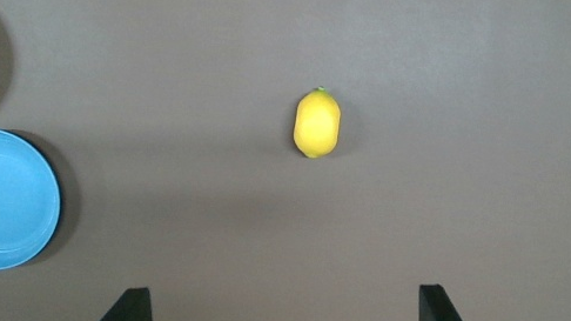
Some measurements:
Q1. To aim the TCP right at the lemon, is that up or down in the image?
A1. up

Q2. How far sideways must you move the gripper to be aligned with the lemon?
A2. 1.6 cm to the right

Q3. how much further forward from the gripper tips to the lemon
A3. 41.1 cm

